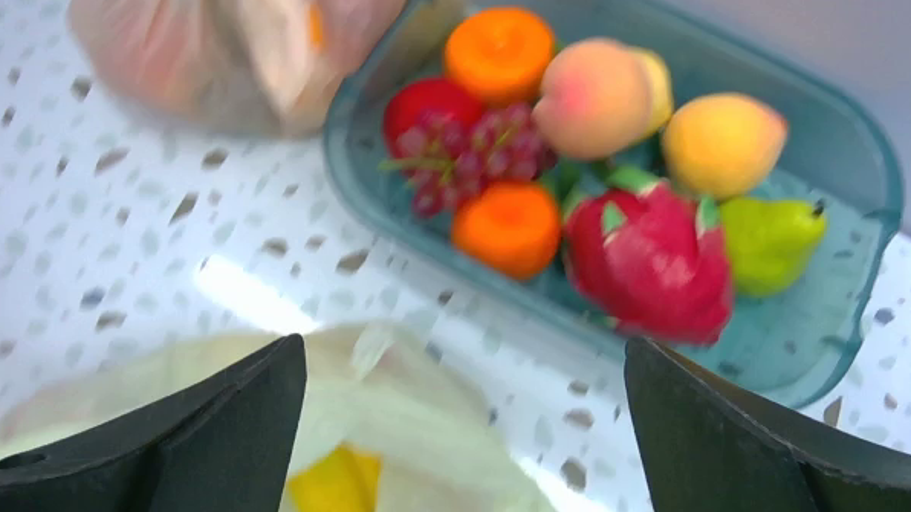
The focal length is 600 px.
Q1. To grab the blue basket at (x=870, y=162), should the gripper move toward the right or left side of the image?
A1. right

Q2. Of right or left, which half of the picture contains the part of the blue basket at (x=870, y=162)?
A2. right

